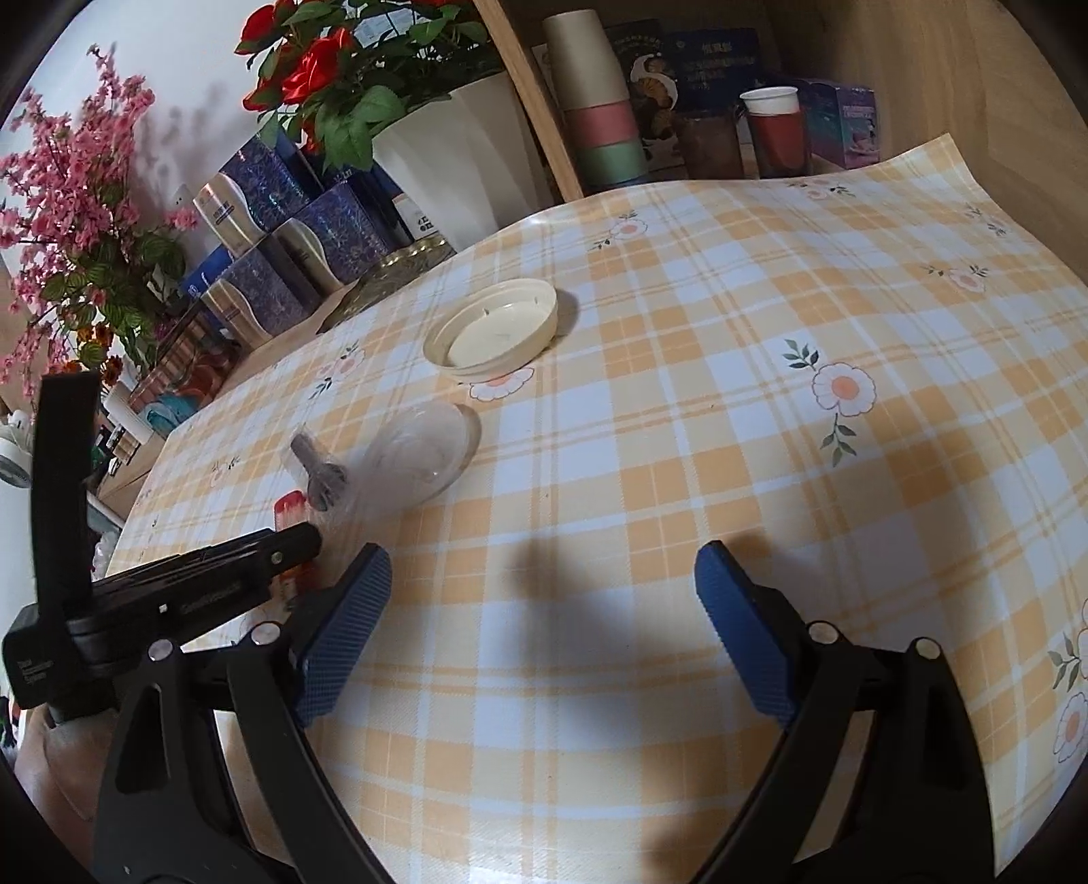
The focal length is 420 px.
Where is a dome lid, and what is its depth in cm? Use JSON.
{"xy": [421, 456], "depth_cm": 21.5}
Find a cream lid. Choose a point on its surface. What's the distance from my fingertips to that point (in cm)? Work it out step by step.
Where the fingertips would meet: pixel (548, 551), depth ~ 12.9 cm
Cream lid: pixel (493, 330), depth ~ 27.1 cm
Forward = object depth - fingertip depth = 27.1 - 12.9 = 14.2 cm
Right of the fingertips ~ -3.5 cm
Down from the fingertips ~ -10.6 cm
Straight-line distance = sqrt(forward**2 + right**2 + down**2) = sqrt(14.2**2 + (-3.5)**2 + (-10.6)**2) = 18.1 cm
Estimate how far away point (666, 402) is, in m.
0.179
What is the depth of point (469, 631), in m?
0.141
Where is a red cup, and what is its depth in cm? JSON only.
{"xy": [775, 130], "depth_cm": 29.1}
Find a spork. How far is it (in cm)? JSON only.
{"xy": [319, 477], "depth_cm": 23.9}
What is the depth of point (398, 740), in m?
0.118
